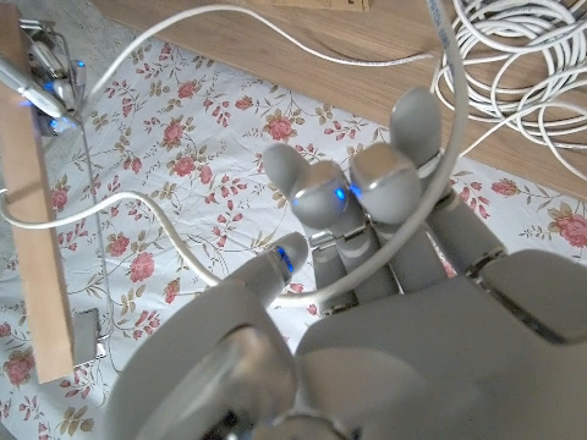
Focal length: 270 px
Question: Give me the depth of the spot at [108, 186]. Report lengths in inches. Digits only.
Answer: 29.5

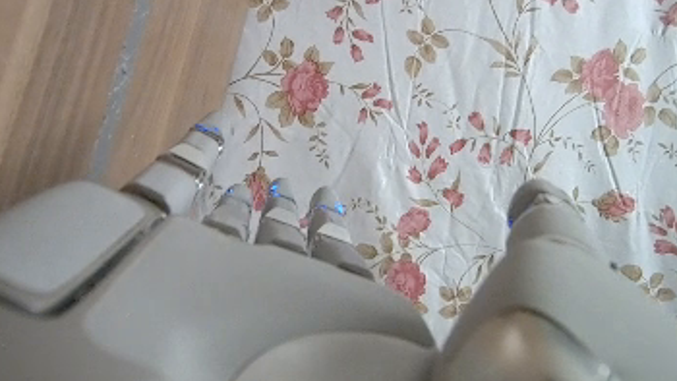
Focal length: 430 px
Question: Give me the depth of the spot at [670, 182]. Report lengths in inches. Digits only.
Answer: 21.6

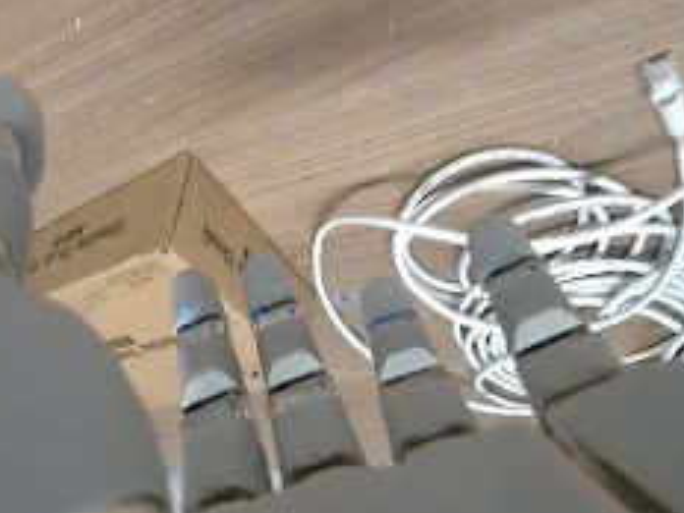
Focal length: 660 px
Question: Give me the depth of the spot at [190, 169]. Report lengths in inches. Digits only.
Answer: 15.0

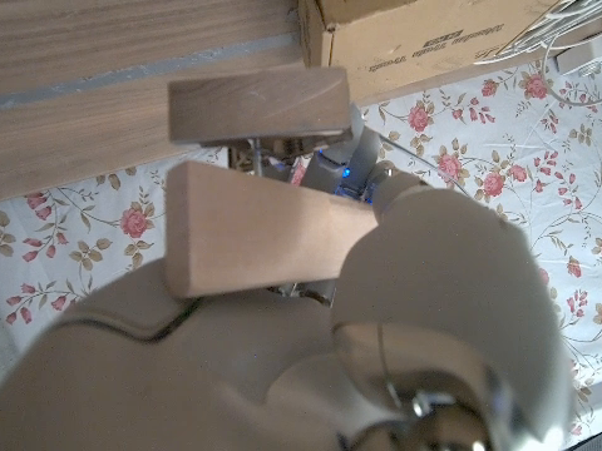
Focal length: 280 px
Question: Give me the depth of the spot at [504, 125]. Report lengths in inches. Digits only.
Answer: 23.5

